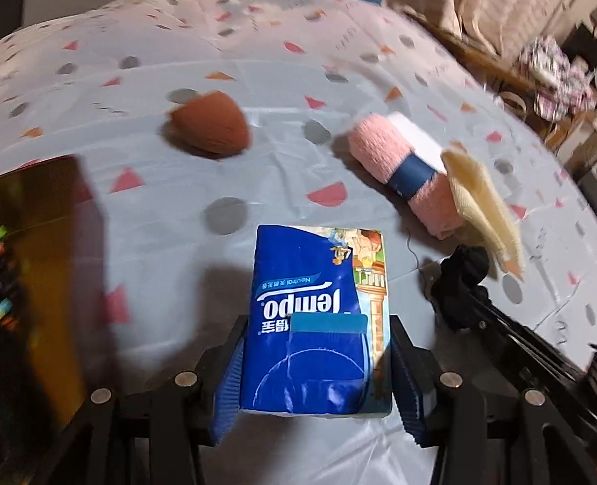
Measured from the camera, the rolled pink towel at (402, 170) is 231 millimetres away.
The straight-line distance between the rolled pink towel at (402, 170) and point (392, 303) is 111 millimetres.
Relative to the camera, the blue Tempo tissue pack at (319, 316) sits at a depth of 100 millimetres.
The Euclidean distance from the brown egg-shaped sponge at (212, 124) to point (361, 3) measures 538 millimetres.
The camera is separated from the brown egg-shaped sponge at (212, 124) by 201 millimetres.
